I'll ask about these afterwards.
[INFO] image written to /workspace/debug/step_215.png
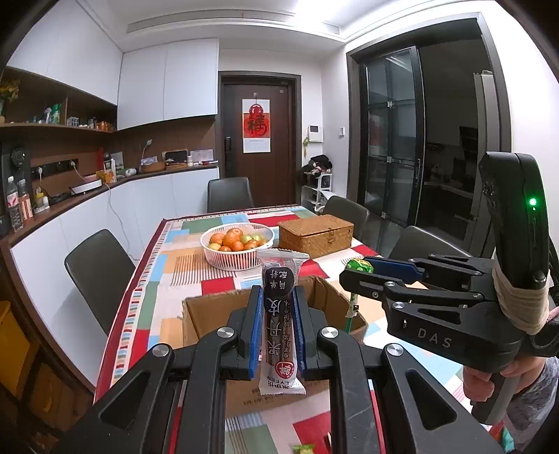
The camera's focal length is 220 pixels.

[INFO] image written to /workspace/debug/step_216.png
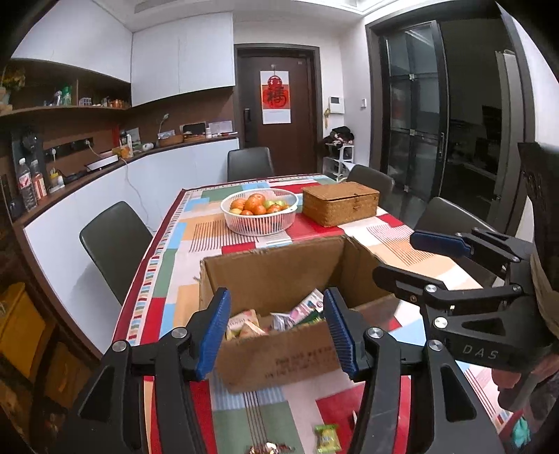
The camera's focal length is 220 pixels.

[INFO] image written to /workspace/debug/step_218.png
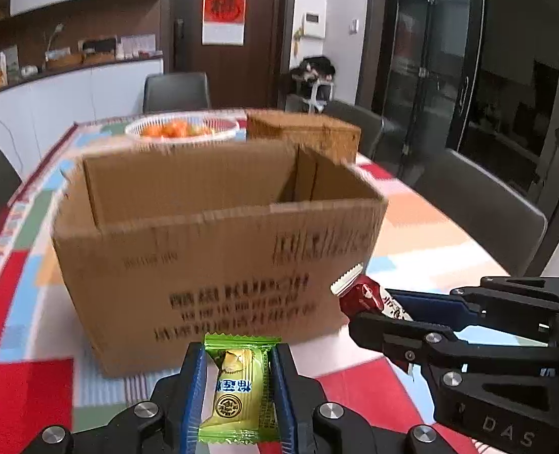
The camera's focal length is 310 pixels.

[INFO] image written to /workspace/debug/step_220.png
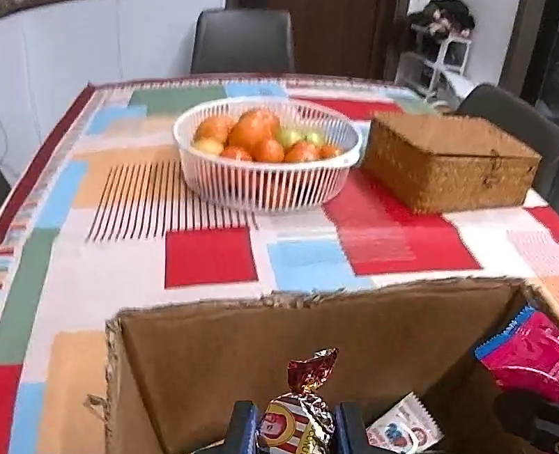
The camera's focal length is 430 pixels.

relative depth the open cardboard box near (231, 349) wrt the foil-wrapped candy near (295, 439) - 10.4 cm
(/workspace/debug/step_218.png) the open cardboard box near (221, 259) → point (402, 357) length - 12.1 cm
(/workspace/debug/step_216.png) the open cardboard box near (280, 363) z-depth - 21.6 cm
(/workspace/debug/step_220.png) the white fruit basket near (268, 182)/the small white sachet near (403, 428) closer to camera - the small white sachet
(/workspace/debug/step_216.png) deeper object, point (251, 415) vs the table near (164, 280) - the table near (164, 280)
